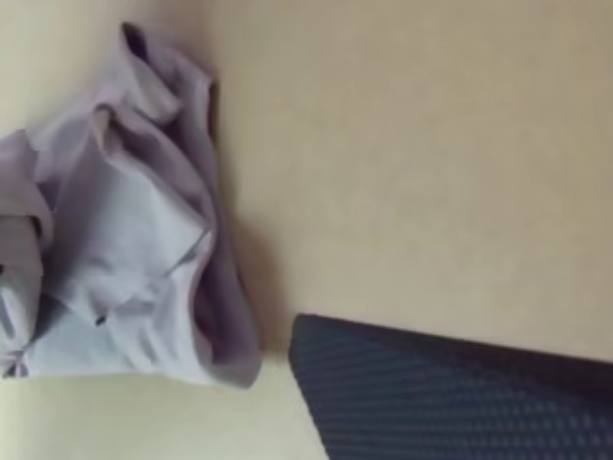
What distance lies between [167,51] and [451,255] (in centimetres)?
21.9

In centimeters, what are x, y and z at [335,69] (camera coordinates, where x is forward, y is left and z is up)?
(34.4, -1.7, 8.2)

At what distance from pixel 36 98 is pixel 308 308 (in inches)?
13.05

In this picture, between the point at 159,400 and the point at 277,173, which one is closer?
the point at 277,173

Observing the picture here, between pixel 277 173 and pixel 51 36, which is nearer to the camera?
pixel 277 173

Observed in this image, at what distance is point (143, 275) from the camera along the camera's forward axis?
441 mm

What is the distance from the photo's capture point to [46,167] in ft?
1.66

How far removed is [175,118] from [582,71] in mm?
251

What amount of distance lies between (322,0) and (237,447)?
0.27m

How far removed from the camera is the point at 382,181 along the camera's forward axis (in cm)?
33.3

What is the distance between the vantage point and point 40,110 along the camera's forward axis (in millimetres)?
541

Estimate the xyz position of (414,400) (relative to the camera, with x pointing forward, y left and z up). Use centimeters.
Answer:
(8.0, -1.4, -2.1)

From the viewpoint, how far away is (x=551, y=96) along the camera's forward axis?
0.27m

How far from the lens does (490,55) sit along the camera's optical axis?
288 millimetres

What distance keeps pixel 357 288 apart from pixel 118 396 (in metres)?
0.24

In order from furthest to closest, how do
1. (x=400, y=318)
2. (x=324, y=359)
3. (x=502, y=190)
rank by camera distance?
(x=400, y=318), (x=502, y=190), (x=324, y=359)

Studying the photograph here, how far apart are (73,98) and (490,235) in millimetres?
349

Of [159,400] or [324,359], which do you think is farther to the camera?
[159,400]

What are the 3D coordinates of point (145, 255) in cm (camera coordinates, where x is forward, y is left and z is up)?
(44.0, 10.6, -1.7)

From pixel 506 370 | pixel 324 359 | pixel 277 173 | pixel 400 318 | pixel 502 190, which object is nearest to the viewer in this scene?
pixel 506 370

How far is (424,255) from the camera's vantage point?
32.2 cm

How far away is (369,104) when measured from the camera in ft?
1.10

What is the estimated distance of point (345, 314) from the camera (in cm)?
35.4
